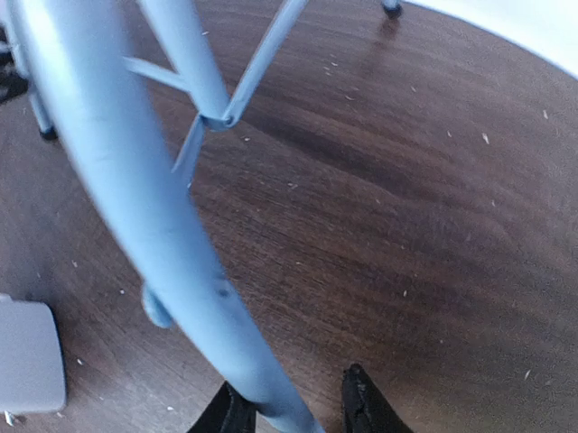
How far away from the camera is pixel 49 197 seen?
0.221 metres

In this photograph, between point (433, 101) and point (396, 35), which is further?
point (396, 35)

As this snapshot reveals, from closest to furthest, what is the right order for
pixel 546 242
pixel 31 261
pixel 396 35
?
pixel 546 242, pixel 31 261, pixel 396 35

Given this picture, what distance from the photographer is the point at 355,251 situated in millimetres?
181

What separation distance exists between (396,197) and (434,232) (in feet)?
0.111

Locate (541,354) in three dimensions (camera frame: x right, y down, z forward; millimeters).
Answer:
(164, 93, 142)

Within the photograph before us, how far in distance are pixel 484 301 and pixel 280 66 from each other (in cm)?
23.6

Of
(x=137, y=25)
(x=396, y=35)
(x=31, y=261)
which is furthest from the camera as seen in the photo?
(x=137, y=25)

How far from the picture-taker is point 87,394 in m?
0.159

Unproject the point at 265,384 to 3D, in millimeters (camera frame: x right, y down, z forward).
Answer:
(-7, 41, 65)

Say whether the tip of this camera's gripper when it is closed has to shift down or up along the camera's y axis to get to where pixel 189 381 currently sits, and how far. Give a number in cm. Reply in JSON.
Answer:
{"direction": "down", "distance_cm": 4.7}

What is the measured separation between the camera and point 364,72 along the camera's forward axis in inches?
9.05

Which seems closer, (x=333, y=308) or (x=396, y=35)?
(x=333, y=308)

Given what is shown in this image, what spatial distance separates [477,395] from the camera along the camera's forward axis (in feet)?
0.461

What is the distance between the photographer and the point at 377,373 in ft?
0.506

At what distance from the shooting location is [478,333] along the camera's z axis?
6.07 inches

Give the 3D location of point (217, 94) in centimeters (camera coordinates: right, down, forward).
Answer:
(-4.1, -6.4, 15.1)

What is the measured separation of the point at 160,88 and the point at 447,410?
33.3cm

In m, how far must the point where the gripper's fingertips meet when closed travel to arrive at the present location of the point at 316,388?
0.078

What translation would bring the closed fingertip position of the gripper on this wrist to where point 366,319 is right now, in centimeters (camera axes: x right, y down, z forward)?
(4.0, 0.6, 7.4)

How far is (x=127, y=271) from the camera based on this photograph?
0.189m

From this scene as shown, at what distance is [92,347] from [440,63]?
0.362 m

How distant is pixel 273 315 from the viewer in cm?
17.2

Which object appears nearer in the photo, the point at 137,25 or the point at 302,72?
the point at 302,72

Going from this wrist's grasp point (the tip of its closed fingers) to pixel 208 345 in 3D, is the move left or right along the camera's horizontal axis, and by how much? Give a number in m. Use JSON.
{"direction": "left", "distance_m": 0.018}

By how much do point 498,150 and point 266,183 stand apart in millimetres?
177
